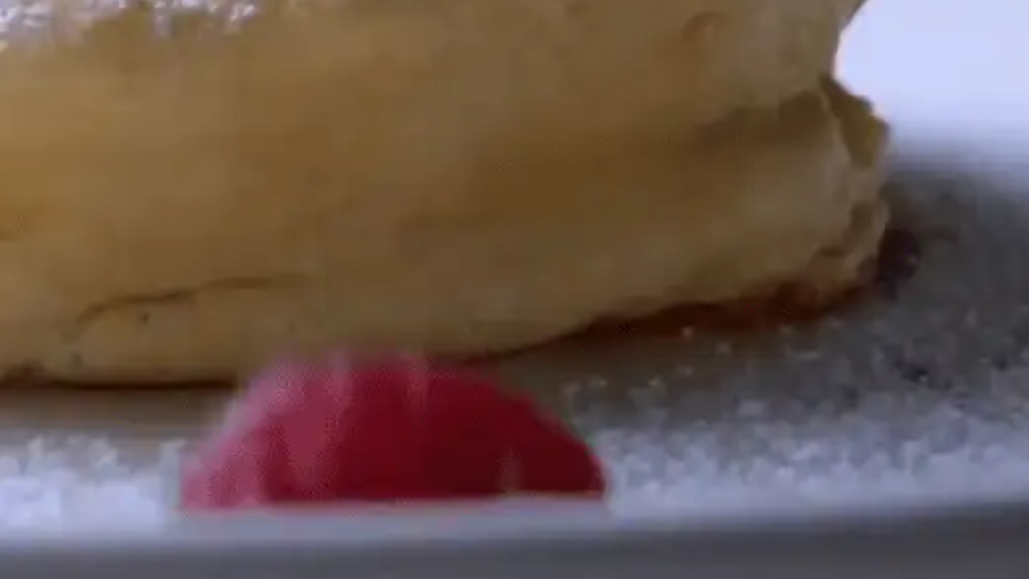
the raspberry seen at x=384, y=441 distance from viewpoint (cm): 21
